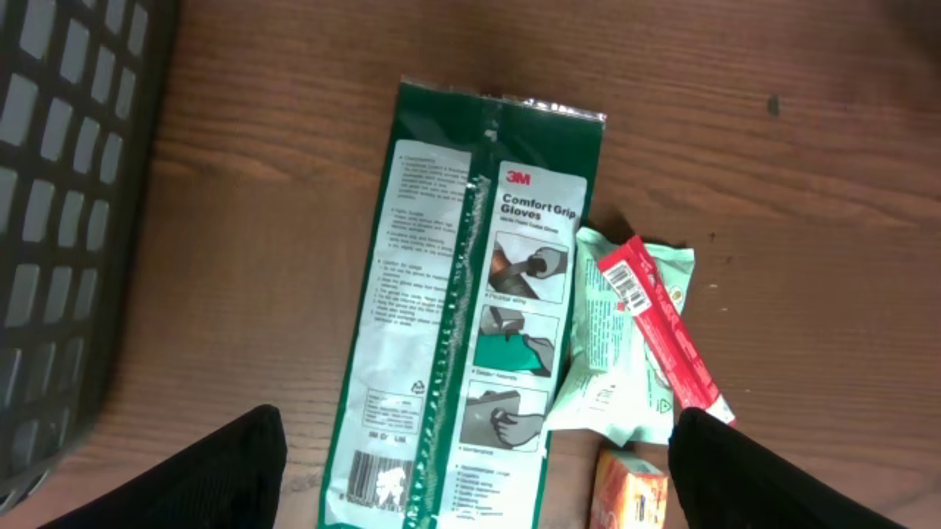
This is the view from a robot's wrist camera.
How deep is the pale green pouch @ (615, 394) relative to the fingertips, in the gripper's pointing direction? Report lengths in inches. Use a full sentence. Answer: Ignoring sideways offset, the pale green pouch @ (615, 394) is ahead of the fingertips along the approach axis by 6.0in.
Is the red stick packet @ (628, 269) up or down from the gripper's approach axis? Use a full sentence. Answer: To aim directly at the red stick packet @ (628, 269), the end effector must shift, in its own frame, down.
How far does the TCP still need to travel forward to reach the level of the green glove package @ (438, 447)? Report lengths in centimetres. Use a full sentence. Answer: Measured along the approach axis, the fingertips are short of the green glove package @ (438, 447) by 14.0cm.
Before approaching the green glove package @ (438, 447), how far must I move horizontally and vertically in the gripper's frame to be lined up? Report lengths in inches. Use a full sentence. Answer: To line the gripper up with the green glove package @ (438, 447) in its own frame, it should move 0.8in to the left and 6.0in down.
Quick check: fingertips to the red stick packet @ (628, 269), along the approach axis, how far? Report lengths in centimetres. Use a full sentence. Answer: Ignoring sideways offset, the red stick packet @ (628, 269) is ahead of the fingertips along the approach axis by 18.4cm.
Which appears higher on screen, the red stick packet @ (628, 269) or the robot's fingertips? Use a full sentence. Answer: In the image, the red stick packet @ (628, 269) appears higher than the robot's fingertips.
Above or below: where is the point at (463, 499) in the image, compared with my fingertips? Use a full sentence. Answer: The point at (463, 499) appears below the fingertips in the image.
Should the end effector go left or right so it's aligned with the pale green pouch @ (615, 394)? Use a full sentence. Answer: Relative to my fingers, the pale green pouch @ (615, 394) is on my right.
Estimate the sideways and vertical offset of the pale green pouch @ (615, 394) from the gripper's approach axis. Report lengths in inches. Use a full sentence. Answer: To line the gripper up with the pale green pouch @ (615, 394) in its own frame, it should move 3.3in to the right and 4.8in down.
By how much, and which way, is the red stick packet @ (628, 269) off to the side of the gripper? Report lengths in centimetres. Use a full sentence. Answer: The left-right offset of the red stick packet @ (628, 269) with respect to the end effector is 9.2cm to the right.
